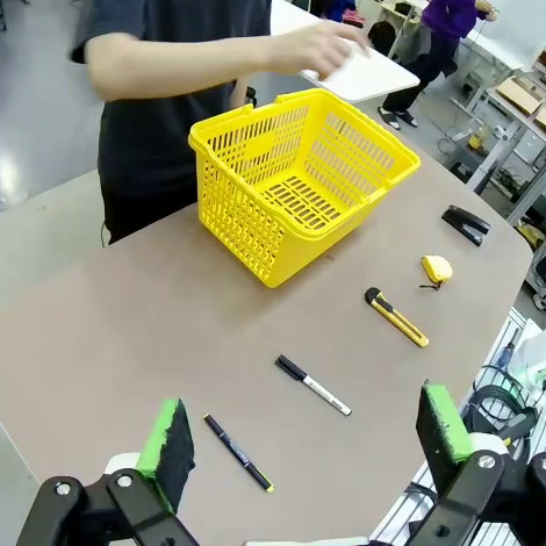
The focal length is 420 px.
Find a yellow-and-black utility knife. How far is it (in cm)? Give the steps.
Position in the image: (374, 296)
Edges: (367, 290), (423, 346)
Apparent size = sqrt((423 - 367)**2 + (346 - 290)**2) = 79 px
Physical size ~ 14.3 cm
Distance from the camera = focal length * physical size / apparent size = 420 * 14.3 / 79 = 76.0 cm
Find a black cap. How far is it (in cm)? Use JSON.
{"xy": [284, 363], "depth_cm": 61.5}
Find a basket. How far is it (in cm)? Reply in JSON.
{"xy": [294, 171], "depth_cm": 87.9}
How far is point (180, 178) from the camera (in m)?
0.855
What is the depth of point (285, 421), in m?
0.569
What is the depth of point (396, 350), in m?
0.695
